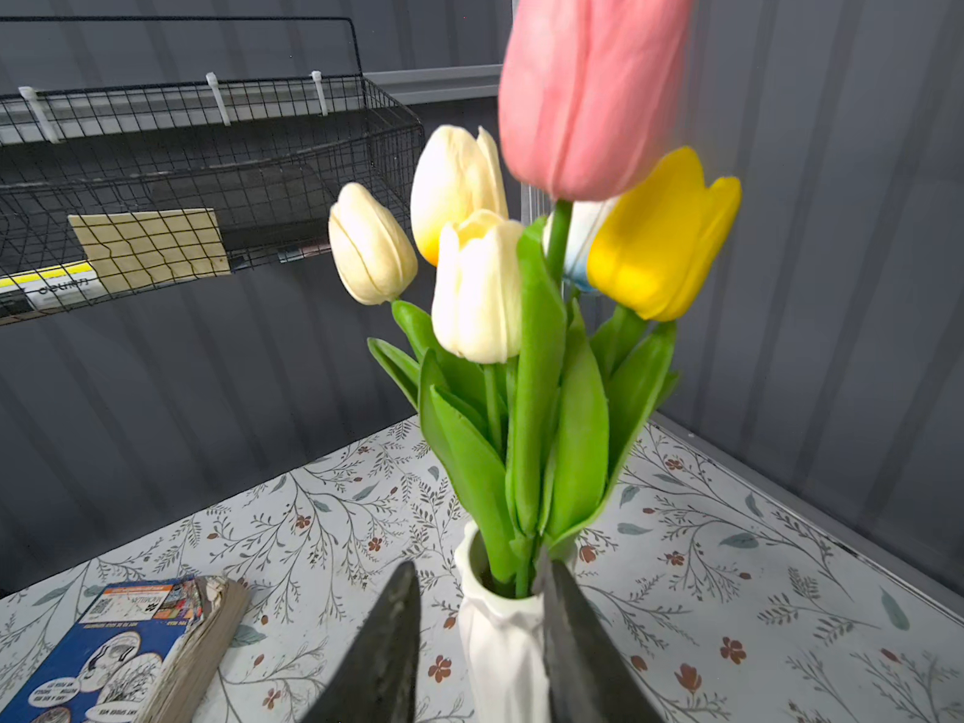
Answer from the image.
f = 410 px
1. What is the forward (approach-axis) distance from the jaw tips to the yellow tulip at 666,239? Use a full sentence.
Ignoring sideways offset, the yellow tulip at 666,239 is ahead of the fingertips along the gripper's pointing direction by 5.0 cm.
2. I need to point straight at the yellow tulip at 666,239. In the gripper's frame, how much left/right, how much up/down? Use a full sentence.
The alignment correction needed for the yellow tulip at 666,239 in the gripper frame is 4.8 cm right and 6.3 cm up.
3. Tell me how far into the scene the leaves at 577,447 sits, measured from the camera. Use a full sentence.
Along the camera's viewing axis, the leaves at 577,447 are 13.3 cm out.
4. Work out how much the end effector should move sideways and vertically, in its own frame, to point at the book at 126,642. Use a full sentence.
To line the gripper up with the book at 126,642 in its own frame, it should move 27.5 cm left and 23.8 cm down.
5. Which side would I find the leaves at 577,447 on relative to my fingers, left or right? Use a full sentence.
To reach the leaves at 577,447, the hand has to go right.
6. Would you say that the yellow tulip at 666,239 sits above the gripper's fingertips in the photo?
Yes.
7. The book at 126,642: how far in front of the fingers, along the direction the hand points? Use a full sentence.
The remaining forward travel before the fingers are even with the book at 126,642 is 12.1 cm.
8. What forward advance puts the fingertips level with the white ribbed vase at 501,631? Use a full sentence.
Along the gripper's pointing direction, the white ribbed vase at 501,631 lies ahead of the fingertips by 3.8 cm.
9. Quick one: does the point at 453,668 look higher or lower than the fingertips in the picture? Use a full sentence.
The point at 453,668 is lower in the picture.
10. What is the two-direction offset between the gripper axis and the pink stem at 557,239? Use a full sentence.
To center the pink stem at 557,239 on the tool axis, the gripper moves 1.7 cm right and 6.5 cm up.
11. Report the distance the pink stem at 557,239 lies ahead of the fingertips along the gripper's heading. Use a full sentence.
Measured along the approach axis, the fingertips are short of the pink stem at 557,239 by 4.0 cm.
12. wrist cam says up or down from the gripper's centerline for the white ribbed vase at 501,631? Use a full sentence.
In the wrist camera frame, the gripper points at the white ribbed vase at 501,631 by going down.
